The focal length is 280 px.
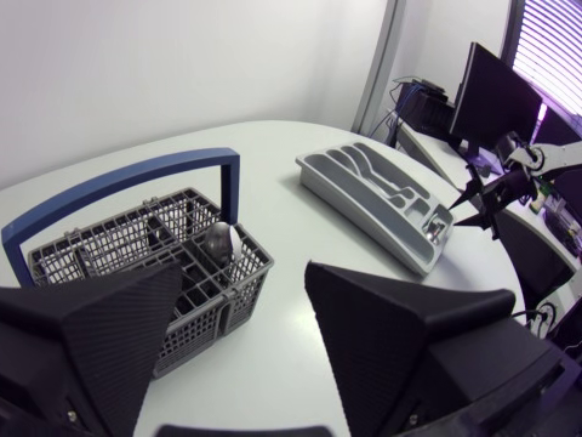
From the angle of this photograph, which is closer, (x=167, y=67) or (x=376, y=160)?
(x=167, y=67)

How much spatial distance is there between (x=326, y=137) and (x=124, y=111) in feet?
1.999

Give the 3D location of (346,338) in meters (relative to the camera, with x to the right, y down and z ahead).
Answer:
(0.018, 0.036, 0.076)

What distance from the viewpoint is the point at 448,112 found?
3.862ft

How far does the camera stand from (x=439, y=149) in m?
1.147

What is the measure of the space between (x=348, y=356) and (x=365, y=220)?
18.14 inches

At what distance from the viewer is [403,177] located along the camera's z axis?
69.3 centimetres

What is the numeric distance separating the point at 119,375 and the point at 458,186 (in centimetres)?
107.2

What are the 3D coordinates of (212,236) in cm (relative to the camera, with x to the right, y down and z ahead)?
(-7.1, 1.7, 24.4)

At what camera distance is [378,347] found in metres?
0.061

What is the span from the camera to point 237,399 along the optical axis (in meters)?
0.256

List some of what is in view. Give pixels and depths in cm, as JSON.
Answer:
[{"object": "spoon", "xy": [218, 240], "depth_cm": 24.5}]

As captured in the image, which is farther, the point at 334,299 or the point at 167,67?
the point at 167,67

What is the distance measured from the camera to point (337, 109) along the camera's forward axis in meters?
1.225

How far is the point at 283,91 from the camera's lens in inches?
34.92

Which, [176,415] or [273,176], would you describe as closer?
[176,415]

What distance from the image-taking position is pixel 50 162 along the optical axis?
0.427 metres

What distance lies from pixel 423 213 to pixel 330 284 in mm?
619
